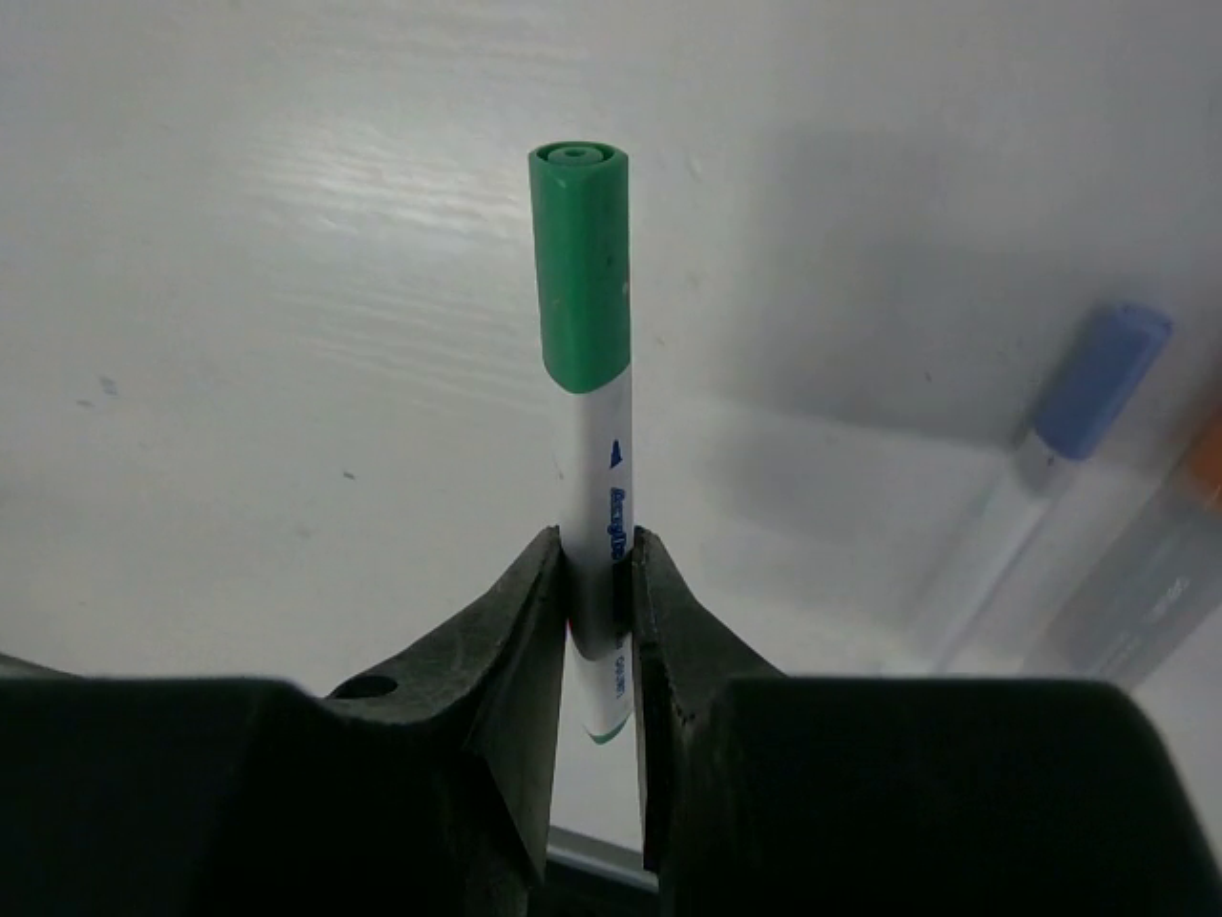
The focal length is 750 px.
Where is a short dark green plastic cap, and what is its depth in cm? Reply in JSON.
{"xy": [579, 180], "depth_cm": 8.2}
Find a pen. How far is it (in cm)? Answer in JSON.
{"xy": [1127, 335], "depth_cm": 14.6}
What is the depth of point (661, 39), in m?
0.144
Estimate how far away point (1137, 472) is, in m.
0.164
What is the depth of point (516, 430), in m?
0.204
